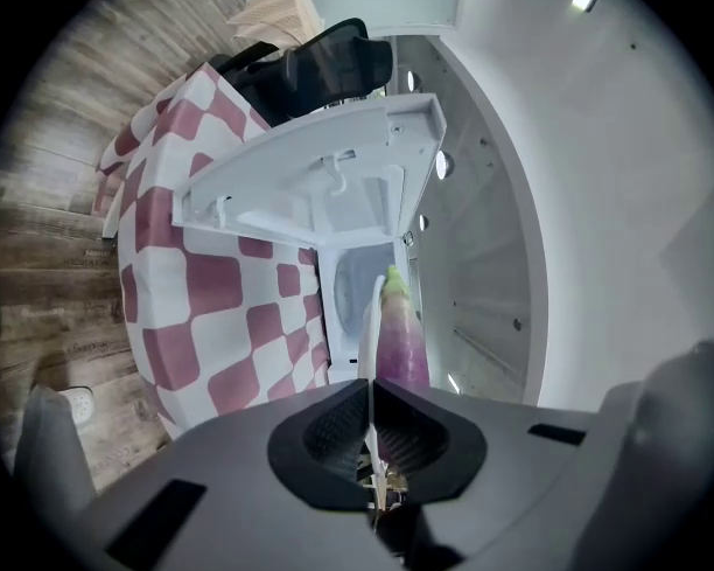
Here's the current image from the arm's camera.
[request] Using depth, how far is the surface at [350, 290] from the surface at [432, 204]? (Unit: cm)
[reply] 541.7
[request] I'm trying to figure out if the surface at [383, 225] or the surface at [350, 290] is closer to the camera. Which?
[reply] surface at [383, 225]
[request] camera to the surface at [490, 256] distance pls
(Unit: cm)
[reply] 295.6
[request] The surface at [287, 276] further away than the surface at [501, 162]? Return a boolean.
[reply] false
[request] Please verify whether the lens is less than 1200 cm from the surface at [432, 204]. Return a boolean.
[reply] true
